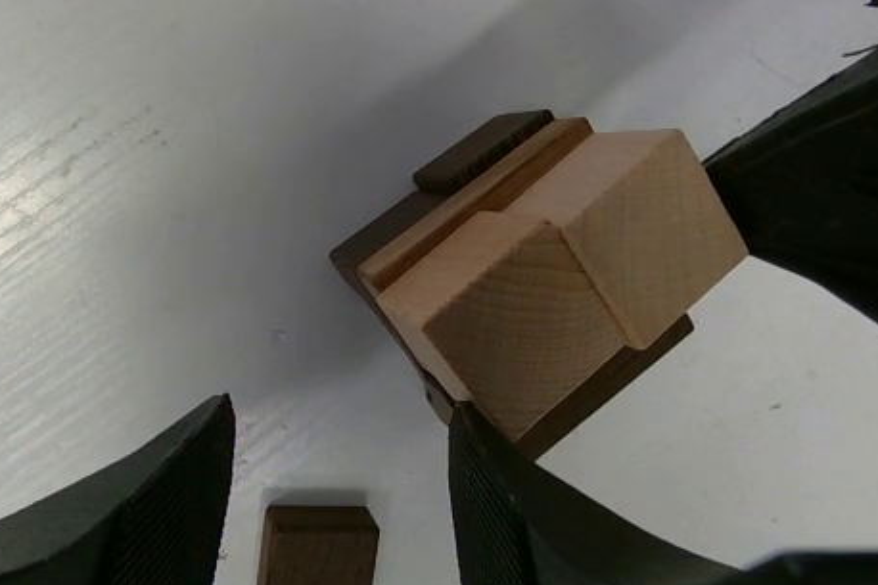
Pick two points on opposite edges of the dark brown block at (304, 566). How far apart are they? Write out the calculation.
Physical size ≈ 3.1 cm
Opposite edges: (260, 565), (375, 568)
Size in pixels = √((375 − 260)² + (568 − 565)²) = 115 px
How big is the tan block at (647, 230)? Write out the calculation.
Physical size ≈ 3.8 cm
Opposite edges: (573, 149), (704, 291)
Size in pixels = √((704 − 573)² + (291 − 149)²) = 193 px
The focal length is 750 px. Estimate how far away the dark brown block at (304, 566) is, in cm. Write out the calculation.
Distance from the camera = focal length × physical size / size in pixels = 750 × 3.1 / 115 = 20.2 cm
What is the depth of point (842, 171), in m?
0.12
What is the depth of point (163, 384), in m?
0.19
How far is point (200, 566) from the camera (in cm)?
11.9
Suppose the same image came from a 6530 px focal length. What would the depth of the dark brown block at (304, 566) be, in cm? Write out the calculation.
Distance from the camera = focal length × physical size / size in pixels = 6530 × 3.1 / 115 = 176.0 cm
